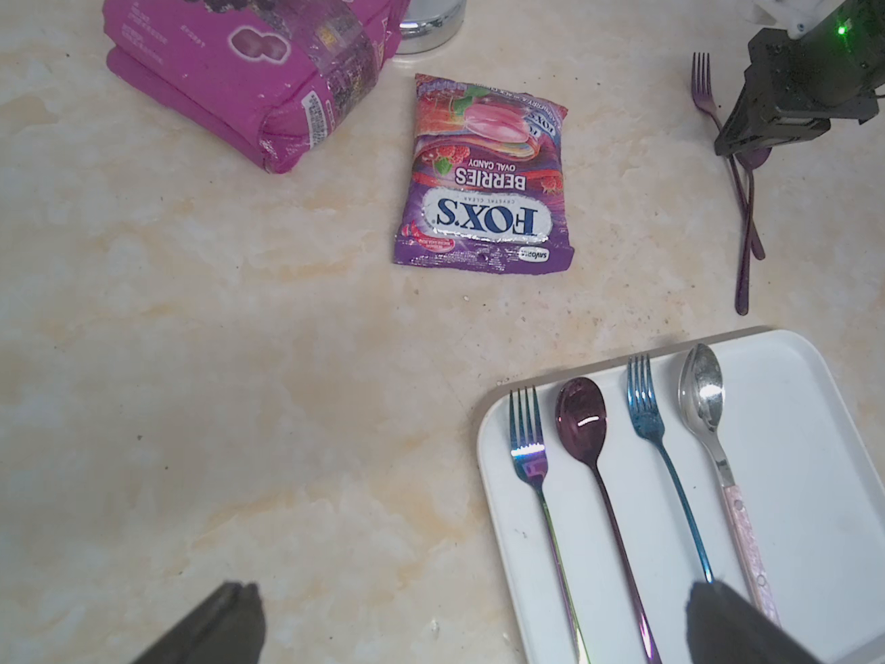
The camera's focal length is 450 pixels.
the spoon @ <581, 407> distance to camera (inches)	12
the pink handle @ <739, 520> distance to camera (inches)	12
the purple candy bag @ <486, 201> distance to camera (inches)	13
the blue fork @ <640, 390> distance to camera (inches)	13
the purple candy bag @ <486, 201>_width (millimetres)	112
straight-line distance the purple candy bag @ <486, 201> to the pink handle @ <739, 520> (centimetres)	27
